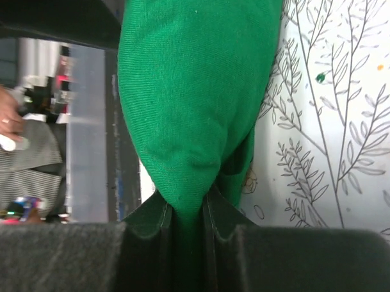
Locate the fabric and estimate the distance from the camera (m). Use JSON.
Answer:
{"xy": [192, 88], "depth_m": 0.097}

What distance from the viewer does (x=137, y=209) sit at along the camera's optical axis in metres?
0.091

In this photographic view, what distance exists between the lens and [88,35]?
0.510ft

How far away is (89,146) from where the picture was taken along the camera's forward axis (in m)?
0.490

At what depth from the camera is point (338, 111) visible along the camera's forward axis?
0.101m

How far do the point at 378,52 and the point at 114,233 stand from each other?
0.105 m

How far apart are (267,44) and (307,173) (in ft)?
0.203

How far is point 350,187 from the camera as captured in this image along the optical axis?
97mm

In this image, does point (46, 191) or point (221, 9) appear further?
point (46, 191)

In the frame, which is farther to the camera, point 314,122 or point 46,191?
point 46,191

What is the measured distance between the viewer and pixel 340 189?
100mm

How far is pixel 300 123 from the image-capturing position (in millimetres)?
115

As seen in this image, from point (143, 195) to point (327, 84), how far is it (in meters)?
0.205

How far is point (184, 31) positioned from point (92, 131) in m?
0.420

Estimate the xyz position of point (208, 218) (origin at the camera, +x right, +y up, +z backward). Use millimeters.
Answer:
(4, -24, -84)

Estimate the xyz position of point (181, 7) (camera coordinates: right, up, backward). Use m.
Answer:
(-0.005, 0.052, -0.094)

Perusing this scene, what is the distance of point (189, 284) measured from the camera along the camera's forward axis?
9.5 centimetres

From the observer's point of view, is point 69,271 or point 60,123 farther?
point 60,123
